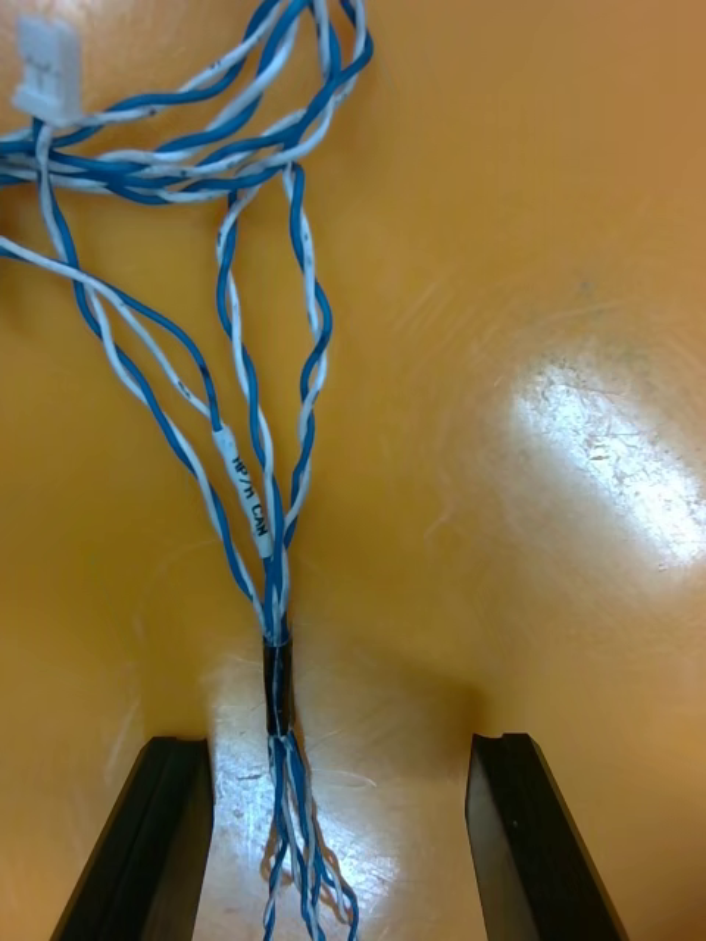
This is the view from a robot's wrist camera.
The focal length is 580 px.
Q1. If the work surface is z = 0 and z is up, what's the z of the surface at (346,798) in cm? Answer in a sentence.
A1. It's 0.0 cm up.

